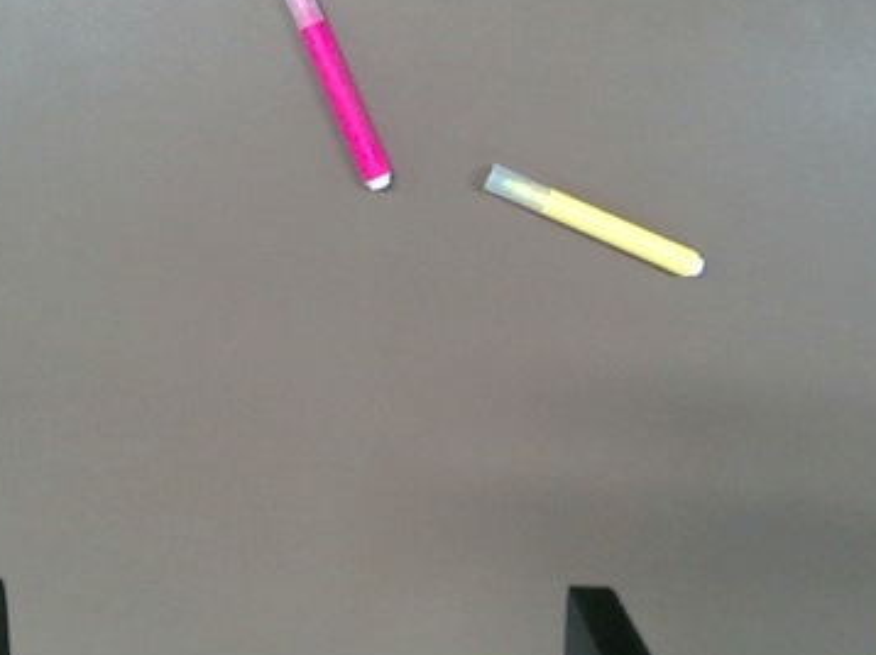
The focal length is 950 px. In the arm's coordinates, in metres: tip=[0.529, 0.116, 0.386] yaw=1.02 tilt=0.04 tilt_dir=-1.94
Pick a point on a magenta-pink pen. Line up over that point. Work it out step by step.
Magenta-pink pen: pixel (314, 28)
Where the gripper would land: (359, 285)
Offset right in the image: about -0.022 m
Offset up in the image: about 0.146 m
Image right, in the arm's axes = (cos(yaw), sin(yaw)) = (cos(1.02), sin(1.02)) = (0.523, 0.852)
Image up, in the arm's axes = (-sin(yaw), cos(yaw)) = (-0.852, 0.523)
Move = offset right * image right + offset up * image up = -0.022 * (0.523, 0.852) + 0.146 * (-0.852, 0.523) = (-0.136, 0.058) m
Goal = tip + move = (0.529, 0.116) + (-0.136, 0.058) = (0.393, 0.174) m
Distance to move = sqrt((-0.136)^2 + 0.058^2) = 0.148 m
Already lined up (within 0.02 m)? 0.148 >= 0.02, so no
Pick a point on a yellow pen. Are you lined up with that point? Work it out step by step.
Yellow pen: pixel (505, 182)
Where the gripper would land: (359, 285)
Offset right in the image: about 0.083 m
Offset up in the image: about 0.059 m
Image right, in the arm's axes = (cos(yaw), sin(yaw)) = (cos(1.02), sin(1.02)) = (0.523, 0.852)
Image up, in the arm's axes = (-sin(yaw), cos(yaw)) = (-0.852, 0.523)
Move = offset right * image right + offset up * image up = 0.083 * (0.523, 0.852) + 0.059 * (-0.852, 0.523) = (-0.007, 0.102) m
Goal = tip + move = (0.529, 0.116) + (-0.007, 0.102) = (0.522, 0.218) m
Distance to move = sqrt((-0.007)^2 + 0.102^2) = 0.102 m
Lined up (within 0.02 m)? 0.102 >= 0.02, so no
